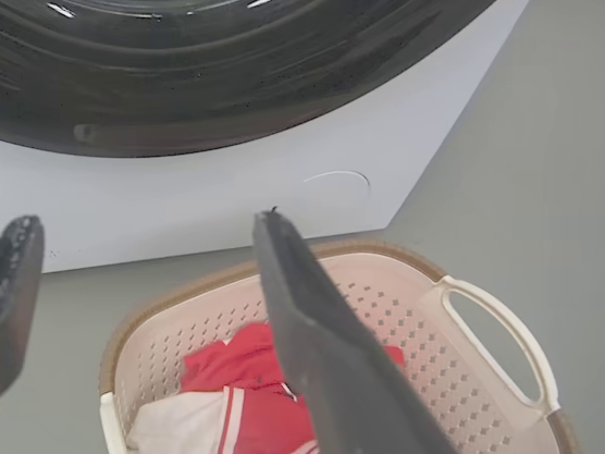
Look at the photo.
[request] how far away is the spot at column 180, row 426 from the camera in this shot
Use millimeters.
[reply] around 433 millimeters
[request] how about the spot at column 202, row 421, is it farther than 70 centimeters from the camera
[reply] no
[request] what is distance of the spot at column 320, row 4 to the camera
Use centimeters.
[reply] around 35.0 centimeters
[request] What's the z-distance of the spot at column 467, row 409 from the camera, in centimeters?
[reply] around 48.7 centimeters
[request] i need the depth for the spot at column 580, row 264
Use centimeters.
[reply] around 76.5 centimeters
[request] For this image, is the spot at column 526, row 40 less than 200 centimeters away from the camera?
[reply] yes
